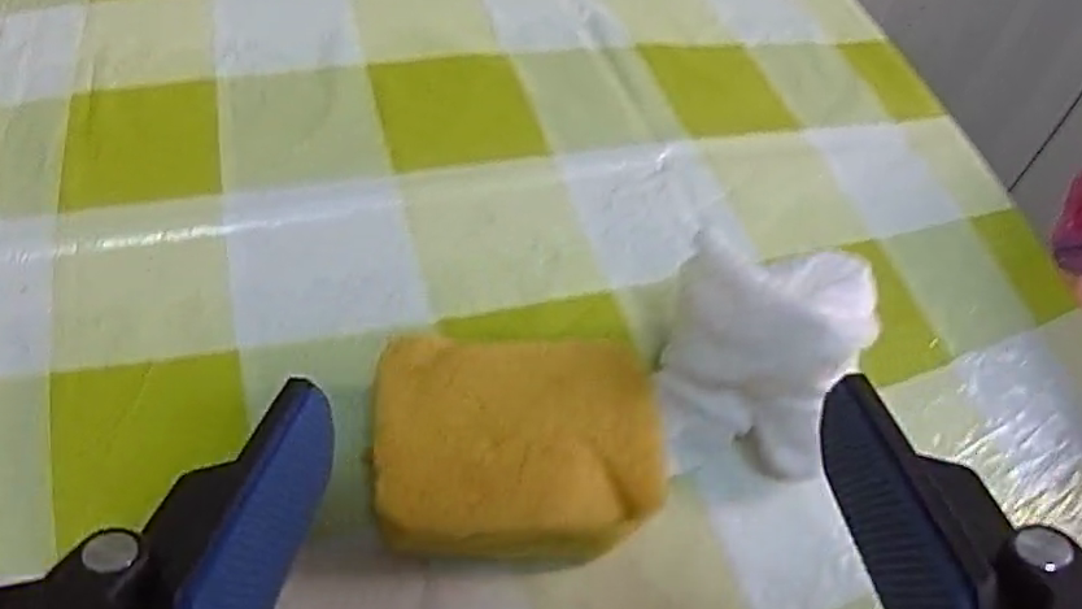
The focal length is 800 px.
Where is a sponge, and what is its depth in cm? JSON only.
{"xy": [505, 448], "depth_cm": 17.1}
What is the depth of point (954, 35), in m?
0.632
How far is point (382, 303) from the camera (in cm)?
22.3
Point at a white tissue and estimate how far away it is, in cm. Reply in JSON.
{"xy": [758, 343], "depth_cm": 19.0}
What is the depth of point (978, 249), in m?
0.299
